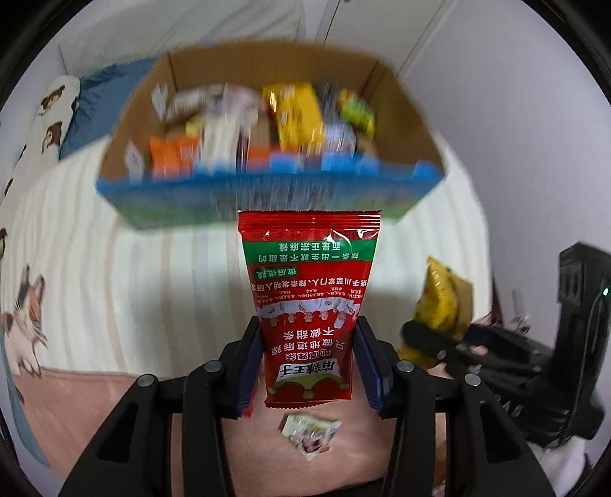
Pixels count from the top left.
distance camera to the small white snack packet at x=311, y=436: 25.4 cm
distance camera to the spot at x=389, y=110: 30.1 cm
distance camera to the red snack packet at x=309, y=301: 9.6 cm
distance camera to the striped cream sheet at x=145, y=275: 23.6 cm
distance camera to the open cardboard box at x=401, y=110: 27.8 cm
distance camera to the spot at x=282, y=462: 24.4 cm
